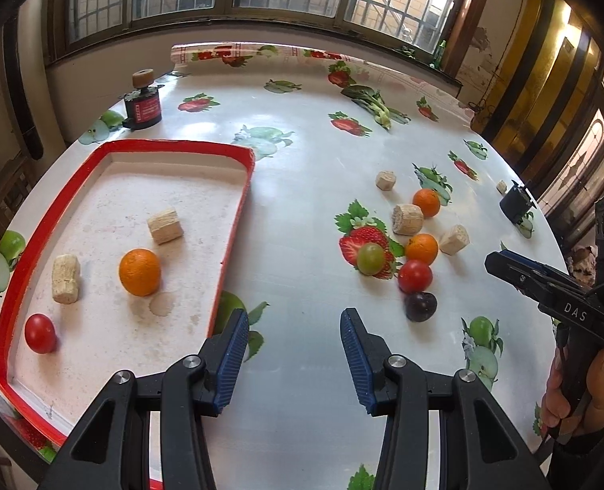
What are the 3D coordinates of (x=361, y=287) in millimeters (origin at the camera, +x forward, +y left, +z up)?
(204, -51, -36)

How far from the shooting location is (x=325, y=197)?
26.0 cm

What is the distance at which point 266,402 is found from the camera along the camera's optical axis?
138 mm

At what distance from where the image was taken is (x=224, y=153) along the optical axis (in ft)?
0.795

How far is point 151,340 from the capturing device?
0.141 meters

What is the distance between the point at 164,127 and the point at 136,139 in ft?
0.307

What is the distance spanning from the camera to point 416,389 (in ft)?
0.200

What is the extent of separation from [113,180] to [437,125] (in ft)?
2.350

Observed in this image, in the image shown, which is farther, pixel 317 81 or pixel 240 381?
pixel 317 81

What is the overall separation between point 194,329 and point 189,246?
0.072 metres

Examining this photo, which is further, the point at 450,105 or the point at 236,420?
the point at 450,105

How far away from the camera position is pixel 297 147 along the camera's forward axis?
307 millimetres

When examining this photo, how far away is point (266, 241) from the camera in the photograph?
0.212m

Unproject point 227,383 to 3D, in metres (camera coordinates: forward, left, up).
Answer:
(0.073, 0.026, -0.049)

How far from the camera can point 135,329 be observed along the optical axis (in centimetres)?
14.1

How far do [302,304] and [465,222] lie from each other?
27.4cm

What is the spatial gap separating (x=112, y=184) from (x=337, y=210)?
0.258m

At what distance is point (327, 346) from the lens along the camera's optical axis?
0.169 meters

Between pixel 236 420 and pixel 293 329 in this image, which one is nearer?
pixel 236 420

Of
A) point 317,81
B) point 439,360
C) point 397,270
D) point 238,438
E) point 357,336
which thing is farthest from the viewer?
point 317,81

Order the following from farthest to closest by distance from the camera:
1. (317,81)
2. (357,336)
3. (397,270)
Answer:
(317,81), (397,270), (357,336)

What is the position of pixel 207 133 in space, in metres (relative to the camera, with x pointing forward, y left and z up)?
(0.296, 0.129, 0.155)

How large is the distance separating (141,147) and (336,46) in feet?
3.998
